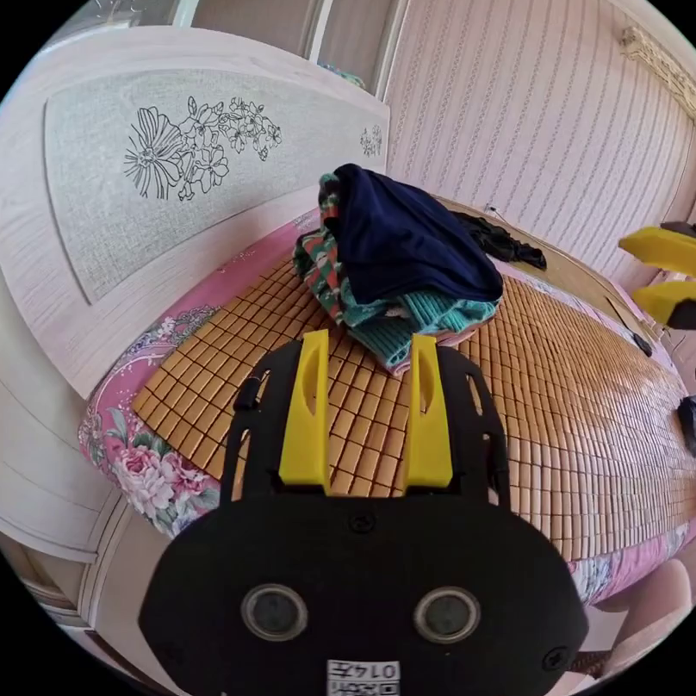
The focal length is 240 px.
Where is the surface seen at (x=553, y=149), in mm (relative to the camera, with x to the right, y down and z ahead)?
(1608, -1568, 1040)

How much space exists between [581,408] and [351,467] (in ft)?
2.121

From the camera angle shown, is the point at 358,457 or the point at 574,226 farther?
the point at 574,226

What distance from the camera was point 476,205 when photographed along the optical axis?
1676 mm

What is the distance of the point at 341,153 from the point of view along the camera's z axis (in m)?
0.976

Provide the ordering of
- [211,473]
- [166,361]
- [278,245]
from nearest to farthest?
[211,473] < [166,361] < [278,245]

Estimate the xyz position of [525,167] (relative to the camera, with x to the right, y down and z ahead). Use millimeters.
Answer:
(1414, -1456, 1270)

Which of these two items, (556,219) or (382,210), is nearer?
(382,210)

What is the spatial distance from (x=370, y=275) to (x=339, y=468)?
30.7cm

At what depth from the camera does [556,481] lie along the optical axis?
0.337m

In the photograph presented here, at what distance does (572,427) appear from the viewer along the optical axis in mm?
423

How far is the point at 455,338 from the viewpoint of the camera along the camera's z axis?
0.488 m

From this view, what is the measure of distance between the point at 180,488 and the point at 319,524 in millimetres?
381

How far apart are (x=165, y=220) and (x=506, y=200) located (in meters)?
2.290

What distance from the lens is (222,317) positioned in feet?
1.690

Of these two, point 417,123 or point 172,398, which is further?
point 417,123

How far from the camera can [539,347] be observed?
0.603m

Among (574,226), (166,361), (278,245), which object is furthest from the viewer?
(574,226)

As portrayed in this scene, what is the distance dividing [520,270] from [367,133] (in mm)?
1231

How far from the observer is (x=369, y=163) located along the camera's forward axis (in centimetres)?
133.0

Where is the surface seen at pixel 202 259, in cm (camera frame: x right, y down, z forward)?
(-40.1, -23.1, 56.9)

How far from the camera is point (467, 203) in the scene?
1702 mm

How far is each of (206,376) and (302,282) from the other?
0.343 metres
